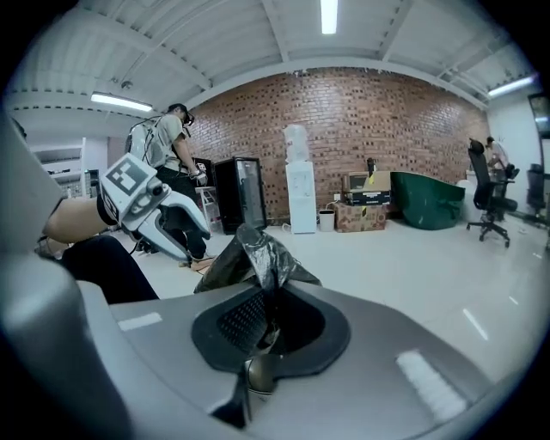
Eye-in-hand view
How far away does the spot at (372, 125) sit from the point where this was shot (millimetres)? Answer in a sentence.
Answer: The camera is separated from the spot at (372, 125) by 1362 mm.
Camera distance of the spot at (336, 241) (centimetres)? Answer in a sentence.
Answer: Measured from the camera, the spot at (336, 241) is 127.5 cm away.
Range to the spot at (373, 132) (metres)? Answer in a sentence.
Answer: Along the camera's viewing axis, the spot at (373, 132) is 1.392 m out.
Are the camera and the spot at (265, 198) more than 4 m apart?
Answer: No
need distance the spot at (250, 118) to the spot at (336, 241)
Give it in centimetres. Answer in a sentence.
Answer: The direct distance between the spot at (250, 118) and the spot at (336, 241) works out to 212.0 cm.
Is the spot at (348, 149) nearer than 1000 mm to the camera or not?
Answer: No
